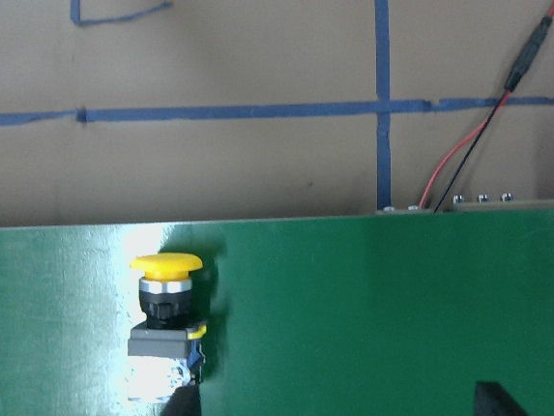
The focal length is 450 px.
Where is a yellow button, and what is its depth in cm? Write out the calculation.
Position in the image: (162, 266)
Endpoints: (132, 267), (201, 267)
Size in the image = 201 - 132 = 69 px
Actual size ≈ 3.9 cm
Distance = focal length × actual size / size in the image = 450 × 3.9 / 69 = 25.4 cm
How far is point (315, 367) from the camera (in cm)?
26.7
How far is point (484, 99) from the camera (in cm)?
33.6
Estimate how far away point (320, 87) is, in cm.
34.5
